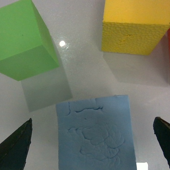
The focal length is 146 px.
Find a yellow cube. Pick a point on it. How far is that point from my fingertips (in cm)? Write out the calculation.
Where the fingertips would meet: at (86, 122), depth ≈ 10.0 cm
Yellow cube: at (136, 25), depth ≈ 13.5 cm
Forward = object depth - fingertip depth = 13.5 - 10.0 = 3.5 cm
Right of the fingertips ≈ 5.0 cm
Down from the fingertips ≈ -8.2 cm
Total distance = √(forward² + right² + down²) = √(3.5² + 5.0² + (-8.2)²) = 10.2 cm
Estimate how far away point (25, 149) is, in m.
0.090
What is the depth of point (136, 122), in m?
0.177
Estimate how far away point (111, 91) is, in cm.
19.0
